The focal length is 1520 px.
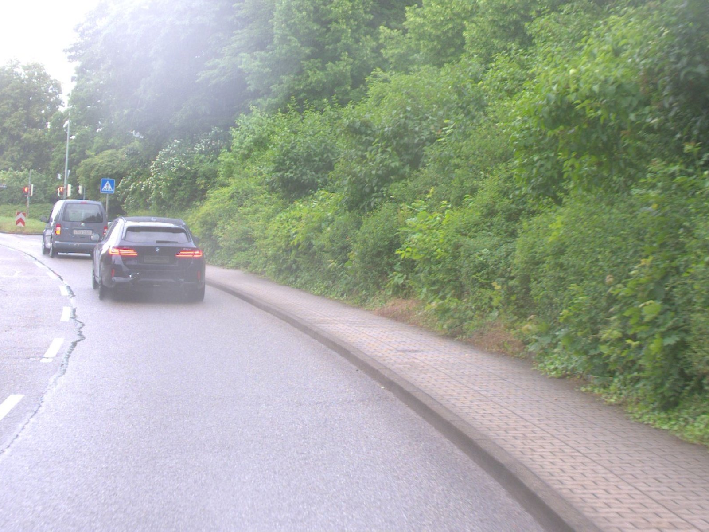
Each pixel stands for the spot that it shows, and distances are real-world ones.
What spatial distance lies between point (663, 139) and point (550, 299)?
329 centimetres

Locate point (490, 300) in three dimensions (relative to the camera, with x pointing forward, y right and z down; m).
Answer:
(19.21, 1.72, 0.43)

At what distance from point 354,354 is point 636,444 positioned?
7.44 m

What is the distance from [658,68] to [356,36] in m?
37.7

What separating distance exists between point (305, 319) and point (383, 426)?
1065 cm

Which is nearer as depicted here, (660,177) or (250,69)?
(660,177)

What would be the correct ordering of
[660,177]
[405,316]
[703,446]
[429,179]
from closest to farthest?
[703,446]
[660,177]
[405,316]
[429,179]

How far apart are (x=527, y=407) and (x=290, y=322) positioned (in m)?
10.3

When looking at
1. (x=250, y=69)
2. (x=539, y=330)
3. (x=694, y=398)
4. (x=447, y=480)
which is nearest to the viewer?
(x=447, y=480)

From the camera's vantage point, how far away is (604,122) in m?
14.8

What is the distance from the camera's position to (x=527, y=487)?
28.8 ft

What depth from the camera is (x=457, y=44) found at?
4179 centimetres

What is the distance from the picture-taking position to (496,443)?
10244 millimetres

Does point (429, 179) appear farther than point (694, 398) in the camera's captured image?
Yes

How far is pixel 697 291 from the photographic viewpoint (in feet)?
37.1

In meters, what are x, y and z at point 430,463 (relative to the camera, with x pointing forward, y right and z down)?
(10.17, 0.51, 1.31)

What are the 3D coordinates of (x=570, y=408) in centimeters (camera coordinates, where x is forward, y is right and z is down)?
(1258, 178, 117)

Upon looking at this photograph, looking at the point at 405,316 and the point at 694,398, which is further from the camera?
the point at 405,316

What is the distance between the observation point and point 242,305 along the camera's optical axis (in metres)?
26.4

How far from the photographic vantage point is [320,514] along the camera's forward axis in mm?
8446

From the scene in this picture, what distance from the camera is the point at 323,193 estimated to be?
33.9 m

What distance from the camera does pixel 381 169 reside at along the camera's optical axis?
1064 inches

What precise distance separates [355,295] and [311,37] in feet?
75.2
